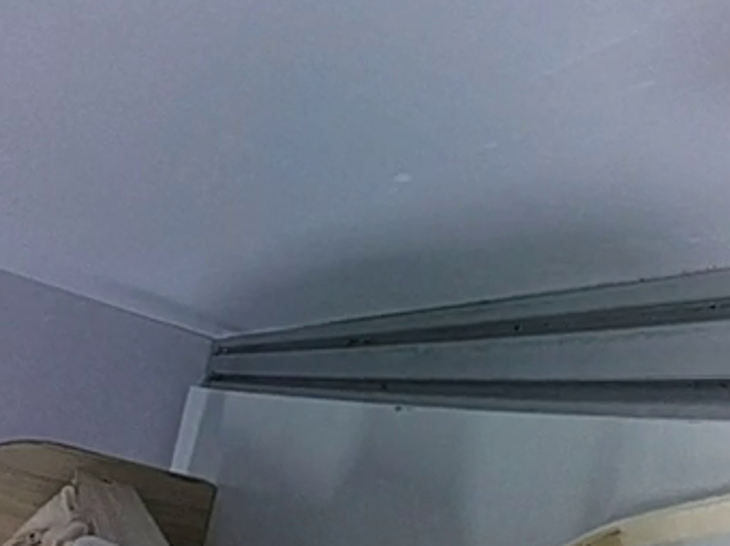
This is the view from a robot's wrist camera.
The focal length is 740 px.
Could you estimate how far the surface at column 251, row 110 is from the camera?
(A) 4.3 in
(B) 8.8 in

B

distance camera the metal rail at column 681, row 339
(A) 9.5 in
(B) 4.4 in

A

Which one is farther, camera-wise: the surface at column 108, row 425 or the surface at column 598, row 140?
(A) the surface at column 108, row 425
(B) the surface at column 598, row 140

A

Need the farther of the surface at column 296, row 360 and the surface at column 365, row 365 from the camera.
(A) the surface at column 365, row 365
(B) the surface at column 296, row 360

B

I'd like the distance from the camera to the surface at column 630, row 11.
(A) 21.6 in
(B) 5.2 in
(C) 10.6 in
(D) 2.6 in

B

